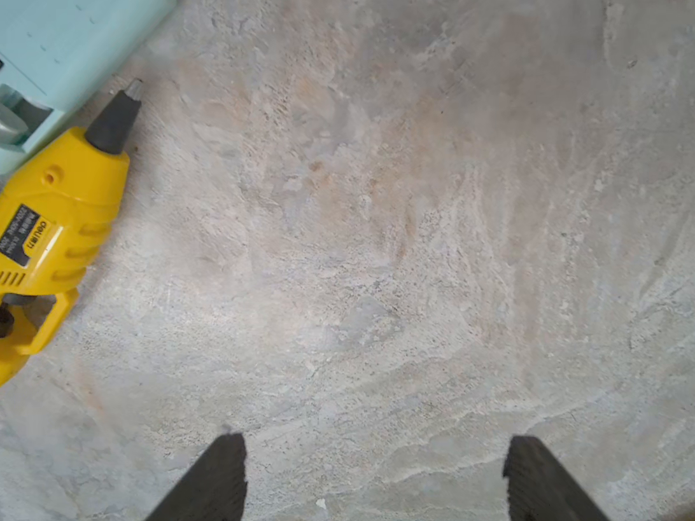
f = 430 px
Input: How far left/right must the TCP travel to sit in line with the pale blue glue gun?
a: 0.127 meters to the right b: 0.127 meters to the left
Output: b
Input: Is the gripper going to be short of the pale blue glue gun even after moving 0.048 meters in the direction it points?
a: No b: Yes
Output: b
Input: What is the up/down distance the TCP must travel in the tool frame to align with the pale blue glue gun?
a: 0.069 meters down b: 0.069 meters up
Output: b
